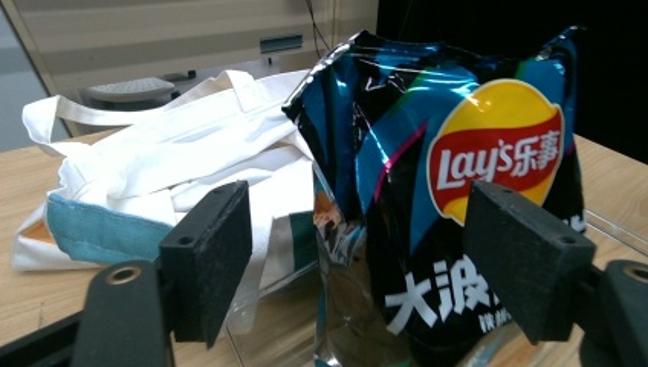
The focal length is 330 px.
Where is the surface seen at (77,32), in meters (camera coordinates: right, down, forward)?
(-0.838, -0.512, 1.115)

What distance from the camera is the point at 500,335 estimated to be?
12.0 centimetres

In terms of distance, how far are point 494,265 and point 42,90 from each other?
1471mm

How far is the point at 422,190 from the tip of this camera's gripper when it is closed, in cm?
2.8

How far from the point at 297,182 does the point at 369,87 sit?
251 millimetres

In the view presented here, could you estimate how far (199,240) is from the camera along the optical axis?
0.070m

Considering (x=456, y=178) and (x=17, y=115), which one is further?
(x=17, y=115)

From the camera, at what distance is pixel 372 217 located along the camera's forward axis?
11.9 cm

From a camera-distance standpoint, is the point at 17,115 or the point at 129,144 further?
the point at 17,115

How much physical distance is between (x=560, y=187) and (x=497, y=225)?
2.92 inches

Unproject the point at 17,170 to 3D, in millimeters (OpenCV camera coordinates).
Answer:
(-351, -15, 377)

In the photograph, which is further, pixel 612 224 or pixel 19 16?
pixel 19 16

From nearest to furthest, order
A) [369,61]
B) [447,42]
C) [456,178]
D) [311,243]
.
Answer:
1. [369,61]
2. [456,178]
3. [311,243]
4. [447,42]

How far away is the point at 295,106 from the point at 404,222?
0.185 ft

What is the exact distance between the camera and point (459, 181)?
123 millimetres

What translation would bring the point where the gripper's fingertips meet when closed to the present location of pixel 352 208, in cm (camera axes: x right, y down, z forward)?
(0.0, 0.1, 0.2)

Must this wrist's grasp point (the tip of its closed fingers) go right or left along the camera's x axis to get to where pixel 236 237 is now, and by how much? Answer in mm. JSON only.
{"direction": "left", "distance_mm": 34}

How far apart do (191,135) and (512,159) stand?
315mm

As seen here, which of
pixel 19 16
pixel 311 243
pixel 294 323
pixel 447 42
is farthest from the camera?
pixel 447 42

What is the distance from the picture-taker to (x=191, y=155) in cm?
34.5

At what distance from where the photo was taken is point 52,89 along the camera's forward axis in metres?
1.173

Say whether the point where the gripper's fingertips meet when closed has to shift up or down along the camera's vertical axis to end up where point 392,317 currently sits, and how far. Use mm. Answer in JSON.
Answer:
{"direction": "down", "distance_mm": 41}

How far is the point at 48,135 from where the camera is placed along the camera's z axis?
1.004ft

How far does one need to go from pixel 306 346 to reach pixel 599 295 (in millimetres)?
206

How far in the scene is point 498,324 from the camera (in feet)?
0.391

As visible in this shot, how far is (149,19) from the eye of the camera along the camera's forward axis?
1194mm

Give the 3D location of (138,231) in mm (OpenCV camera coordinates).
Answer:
(-97, 25, 172)
